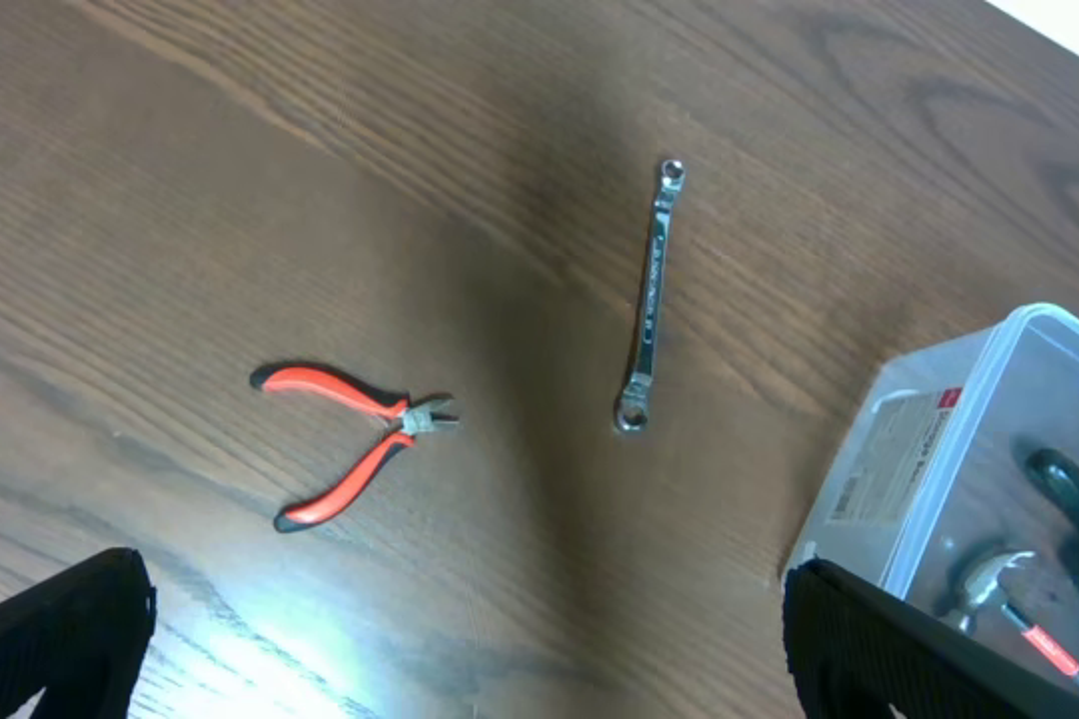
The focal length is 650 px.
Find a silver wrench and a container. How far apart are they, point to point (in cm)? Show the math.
Silver wrench: at (632, 402), depth ≈ 37.0 cm
Container: at (930, 500), depth ≈ 28.2 cm
Gap in the image plane ≈ 11.5 cm
Depth gap = 37.0 − 28.2 = 8.8 cm
Straight-line distance = √(gap in the image plane² + depth gap²) = √(11.5² + 8.8²) = 14.5 cm
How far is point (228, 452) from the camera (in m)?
0.339
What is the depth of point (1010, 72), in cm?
45.2
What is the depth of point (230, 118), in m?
0.370
